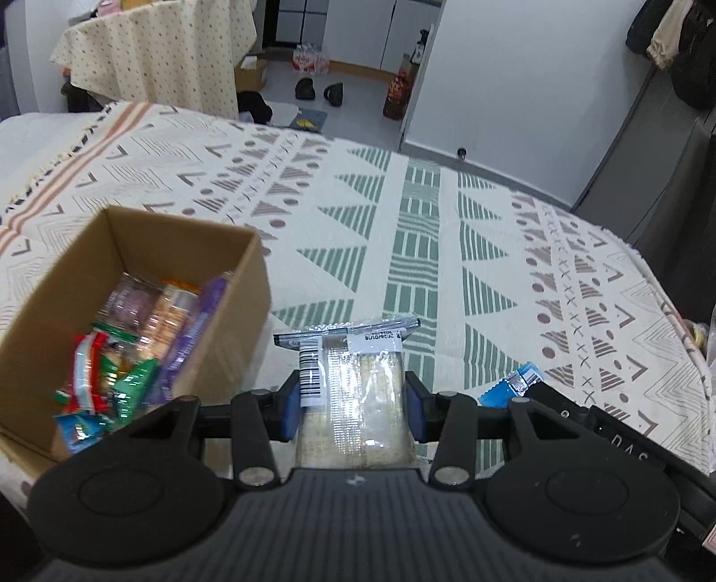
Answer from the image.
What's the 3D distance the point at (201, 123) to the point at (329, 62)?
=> 200.6 centimetres
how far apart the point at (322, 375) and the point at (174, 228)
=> 16.6 centimetres
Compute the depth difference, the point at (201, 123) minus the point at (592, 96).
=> -41.9 centimetres
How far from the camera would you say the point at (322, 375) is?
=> 13.2 centimetres
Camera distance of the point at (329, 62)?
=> 194.8 centimetres
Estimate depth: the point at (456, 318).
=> 31.8 centimetres
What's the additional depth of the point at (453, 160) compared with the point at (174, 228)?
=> 112.2 centimetres
